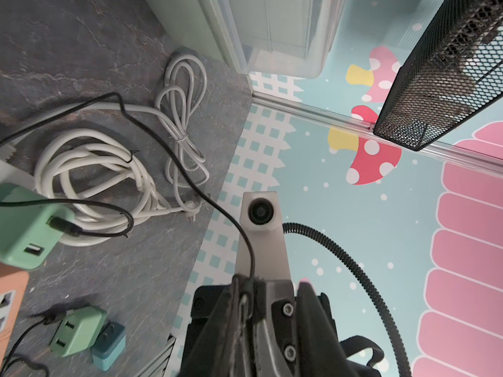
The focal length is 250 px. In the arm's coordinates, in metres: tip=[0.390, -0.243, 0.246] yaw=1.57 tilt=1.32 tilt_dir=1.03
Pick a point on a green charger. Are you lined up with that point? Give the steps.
Green charger: pixel (15, 226)
Going straight down, the gripper lands: left of the image
Gap right in the image: about -0.004 m
Gap up in the image: about -0.042 m
Image right, in the arm's axes = (cos(yaw), sin(yaw)) = (cos(1.57), sin(1.57)) = (0.001, 1.000)
Image up, in the arm's axes = (-sin(yaw), cos(yaw)) = (-1.000, 0.001)
Move = gap right * image right + gap up * image up = -0.004 * (0.001, 1.000) + (-0.042) * (-1.000, 0.001) = (0.042, -0.004) m
New position = tip + move = (0.390, -0.243) + (0.042, -0.004) = (0.432, -0.247) m
Length of the move = sqrt(0.042^2 + (-0.004)^2) = 0.042 m
Lined up (within 0.02 m)? 0.042 >= 0.02, so no
